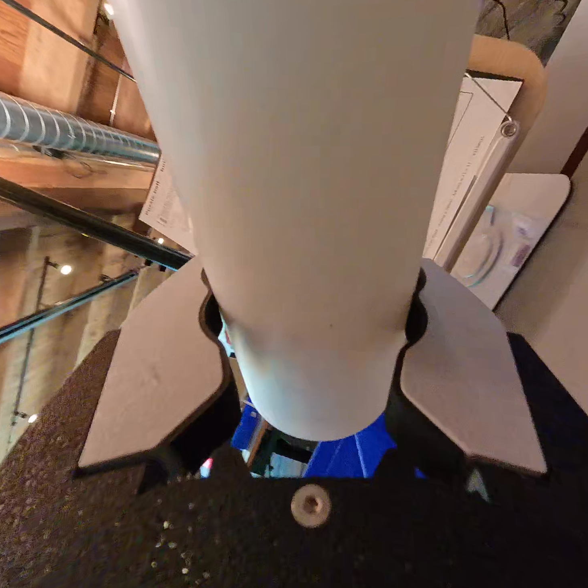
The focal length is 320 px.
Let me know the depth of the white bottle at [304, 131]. About 53 millimetres.
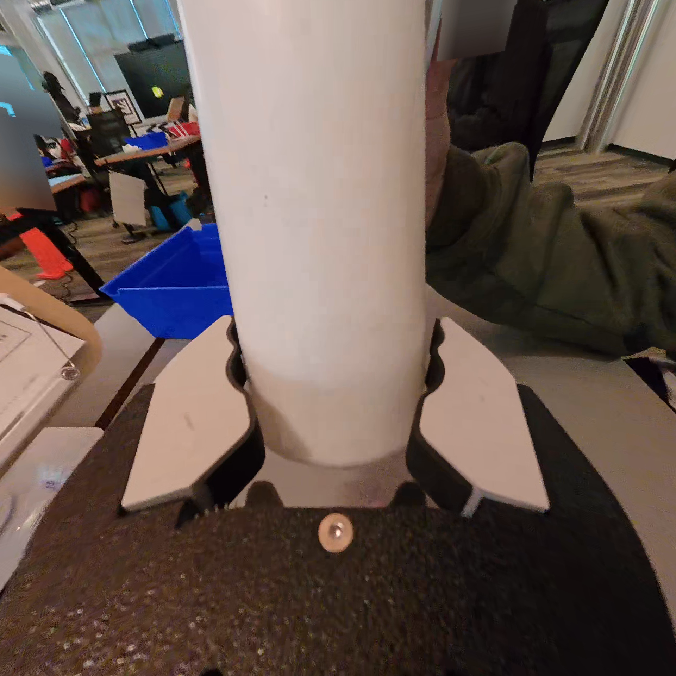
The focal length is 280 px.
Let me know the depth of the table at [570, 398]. About 274 millimetres.
